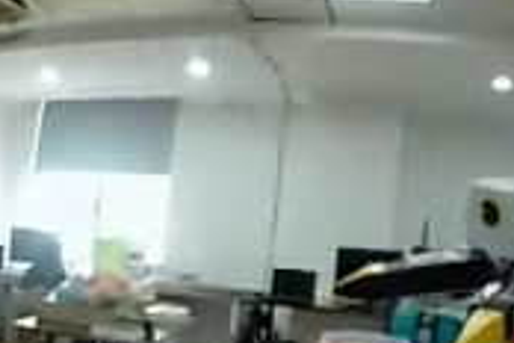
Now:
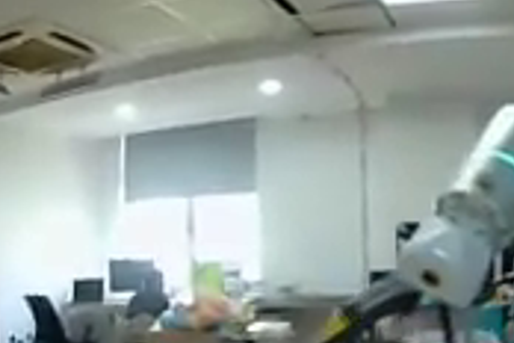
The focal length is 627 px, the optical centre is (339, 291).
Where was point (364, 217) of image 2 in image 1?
[275, 213]
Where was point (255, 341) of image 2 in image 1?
[152, 323]
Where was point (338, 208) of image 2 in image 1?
[249, 201]
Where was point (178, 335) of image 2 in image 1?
[73, 308]
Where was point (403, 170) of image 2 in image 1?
[320, 170]
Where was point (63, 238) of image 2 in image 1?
out of view
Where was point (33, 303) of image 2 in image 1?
out of view
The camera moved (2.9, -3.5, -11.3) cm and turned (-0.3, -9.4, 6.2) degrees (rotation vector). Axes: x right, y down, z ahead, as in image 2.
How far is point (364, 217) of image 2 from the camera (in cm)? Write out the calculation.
Match in image 1: (275, 213)
Lens distortion: small
With the camera's turn undone = (275, 213) rotated by (0.3, 9.4, -6.2) degrees = (370, 212)
Parallax in x = 370 - 364 = 6 px, too small to triangulate
Depth by eye ~ 492.0 cm
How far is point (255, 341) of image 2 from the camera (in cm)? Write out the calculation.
Match in image 1: (152, 323)
Lens distortion: too large to triangulate
Depth by eye ~ 245.8 cm
